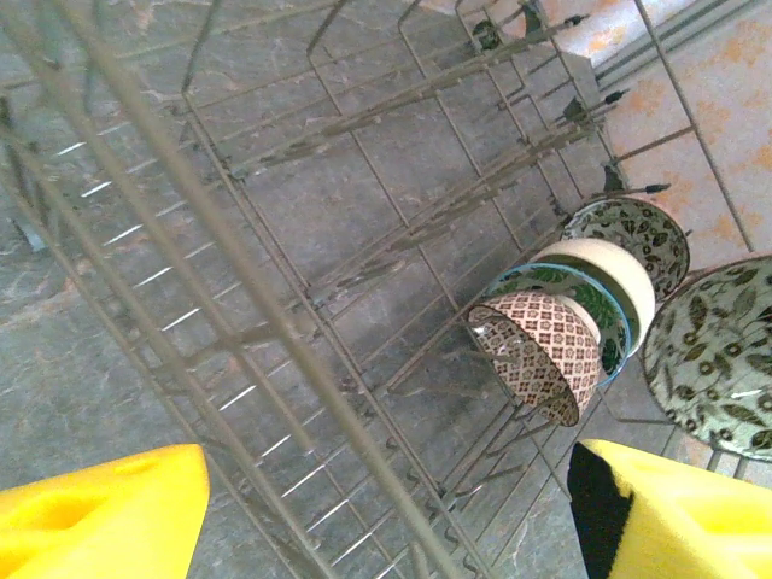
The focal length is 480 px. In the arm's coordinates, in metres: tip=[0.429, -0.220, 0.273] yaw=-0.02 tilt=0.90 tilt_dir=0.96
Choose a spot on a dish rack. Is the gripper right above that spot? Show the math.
Dish rack: at (285, 268)
Going straight down, the gripper lands at: (159, 433)
Error right in the image ≈ 0.077 m
Error up in the image ≈ 0.120 m
Image right, in the arm's axes = (cos(yaw), sin(yaw)) = (cos(-0.02), sin(-0.02)) = (1.000, -0.020)
Image up, in the arm's axes = (-sin(yaw), cos(yaw)) = (0.020, 1.000)
Move = error right × image right + error up × image up = 0.077 × (1.000, -0.020) + 0.120 × (0.020, 1.000) = (0.079, 0.118) m
New position = tip + move = (0.429, -0.220) + (0.079, 0.118) = (0.508, -0.102) m
Distance to move = √(0.079² + 0.118²) = 0.142 m
Lined up (within 0.02 m)? 0.142 ≥ 0.02, so no
